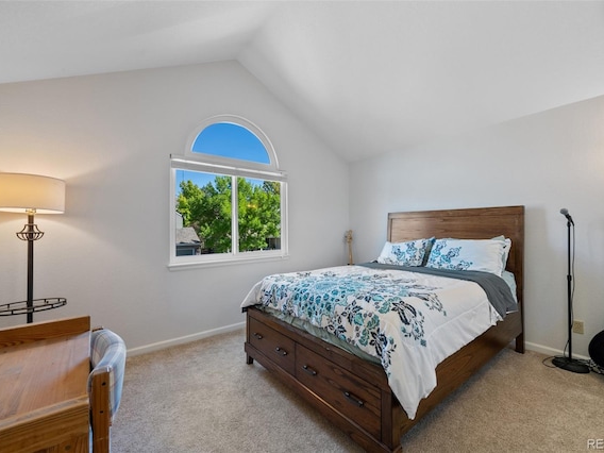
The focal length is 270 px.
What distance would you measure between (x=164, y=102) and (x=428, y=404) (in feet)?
11.5

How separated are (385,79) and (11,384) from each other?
3330mm

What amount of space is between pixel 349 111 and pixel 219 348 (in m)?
3.17

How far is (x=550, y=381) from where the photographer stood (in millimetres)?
2041

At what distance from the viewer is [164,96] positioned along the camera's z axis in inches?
117

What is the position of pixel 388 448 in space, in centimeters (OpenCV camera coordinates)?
(43, 108, 132)

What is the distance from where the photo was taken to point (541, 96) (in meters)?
2.41

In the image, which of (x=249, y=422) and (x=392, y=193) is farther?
(x=392, y=193)

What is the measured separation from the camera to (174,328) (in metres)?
2.98

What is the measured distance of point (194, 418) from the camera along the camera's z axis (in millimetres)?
1816

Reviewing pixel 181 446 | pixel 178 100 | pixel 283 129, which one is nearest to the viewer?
pixel 181 446

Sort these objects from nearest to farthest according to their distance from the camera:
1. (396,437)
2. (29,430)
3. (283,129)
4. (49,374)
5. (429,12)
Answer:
(29,430)
(49,374)
(396,437)
(429,12)
(283,129)

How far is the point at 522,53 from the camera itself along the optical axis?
2.14 meters

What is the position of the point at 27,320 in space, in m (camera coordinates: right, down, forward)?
(-2.01, 0.69, 2.12)

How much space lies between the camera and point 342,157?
452cm

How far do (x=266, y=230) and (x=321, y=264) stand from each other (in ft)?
3.51

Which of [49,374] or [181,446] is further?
[181,446]

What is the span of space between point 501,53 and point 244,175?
2.86m

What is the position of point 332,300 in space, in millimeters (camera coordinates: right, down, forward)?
(201, 476, 1759)

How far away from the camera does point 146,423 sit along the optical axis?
1782mm

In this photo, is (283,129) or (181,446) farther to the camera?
(283,129)

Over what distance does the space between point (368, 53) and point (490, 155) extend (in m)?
1.72

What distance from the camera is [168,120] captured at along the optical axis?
300 centimetres
